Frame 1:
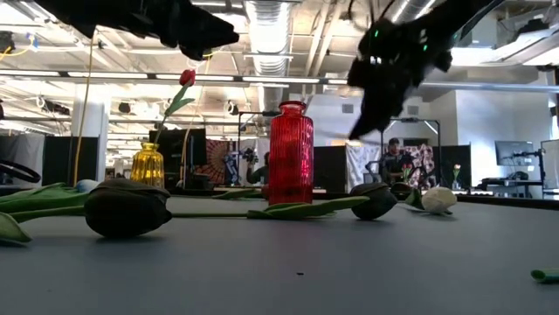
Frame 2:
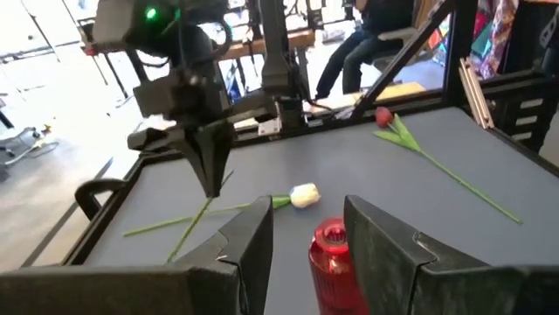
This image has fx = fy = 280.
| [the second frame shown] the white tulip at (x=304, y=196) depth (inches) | 17.2 |
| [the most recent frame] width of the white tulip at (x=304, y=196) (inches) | 1.8 |
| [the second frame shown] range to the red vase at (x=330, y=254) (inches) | 8.7 |
